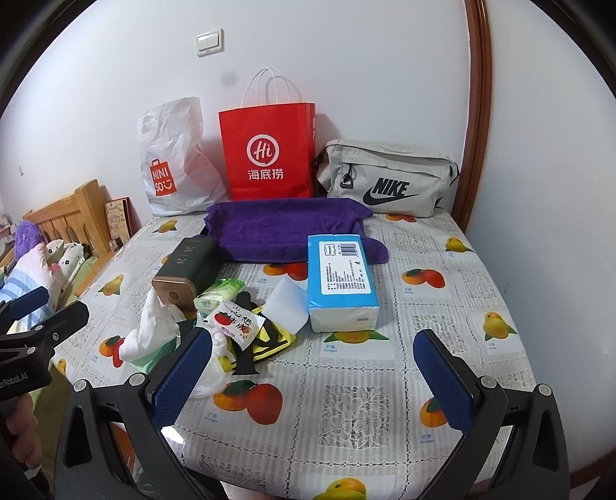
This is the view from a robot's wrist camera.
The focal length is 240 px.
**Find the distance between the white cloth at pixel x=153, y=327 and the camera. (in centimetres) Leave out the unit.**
25.8

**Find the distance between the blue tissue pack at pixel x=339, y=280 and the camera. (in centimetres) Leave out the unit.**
31.1

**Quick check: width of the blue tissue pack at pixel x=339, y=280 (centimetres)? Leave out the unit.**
8.7

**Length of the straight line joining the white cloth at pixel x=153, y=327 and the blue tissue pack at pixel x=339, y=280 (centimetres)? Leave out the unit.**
26.2

